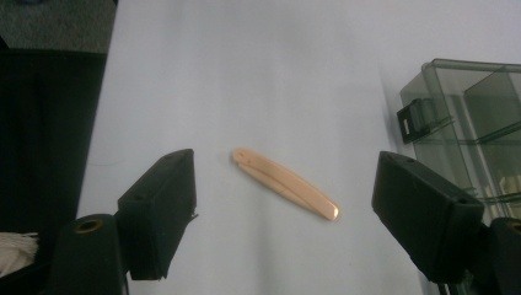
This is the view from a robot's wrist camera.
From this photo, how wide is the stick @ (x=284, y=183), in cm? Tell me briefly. The real-world width of the stick @ (x=284, y=183) is close to 1.6cm.
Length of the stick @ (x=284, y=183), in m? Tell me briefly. The actual length of the stick @ (x=284, y=183) is close to 0.081m.
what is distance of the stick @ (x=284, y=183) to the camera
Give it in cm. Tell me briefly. The stick @ (x=284, y=183) has a depth from the camera of 17.5cm.
